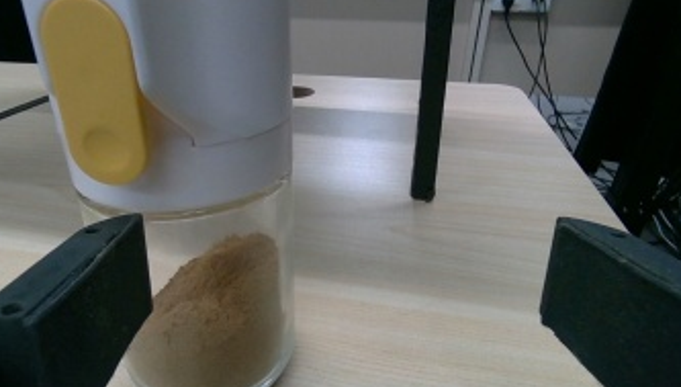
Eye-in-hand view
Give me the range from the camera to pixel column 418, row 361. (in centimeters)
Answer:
Looks like 14.6 centimeters.
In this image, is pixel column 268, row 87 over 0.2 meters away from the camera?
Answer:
nope
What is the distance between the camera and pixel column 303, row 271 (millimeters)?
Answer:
Roughly 185 millimeters from the viewpoint.
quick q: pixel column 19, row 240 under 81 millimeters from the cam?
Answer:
nope
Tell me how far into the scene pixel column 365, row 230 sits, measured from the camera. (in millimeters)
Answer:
215 millimeters or so.
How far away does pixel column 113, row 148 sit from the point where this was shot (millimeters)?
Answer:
Around 66 millimeters.
